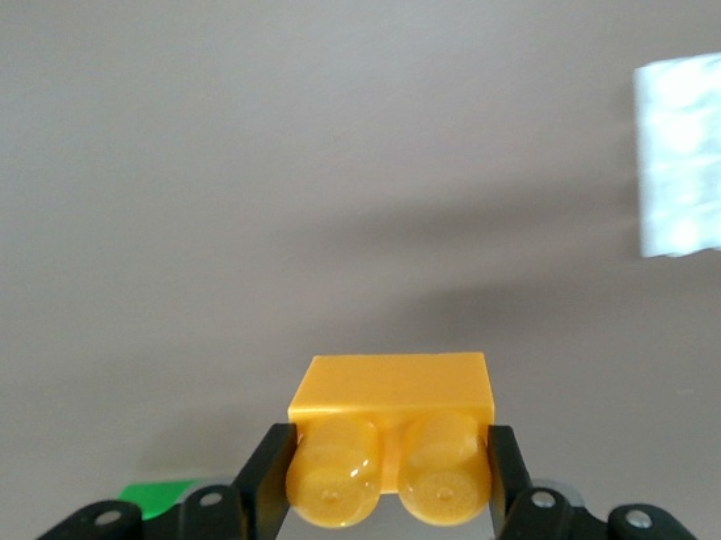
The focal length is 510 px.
Q1. Grasp planning: width of the yellow block at pixel (388, 422) in cm?
A1. 5.4 cm

Q2. How far from the camera would you say the yellow block at pixel (388, 422) is in cm?
A2. 15.1 cm

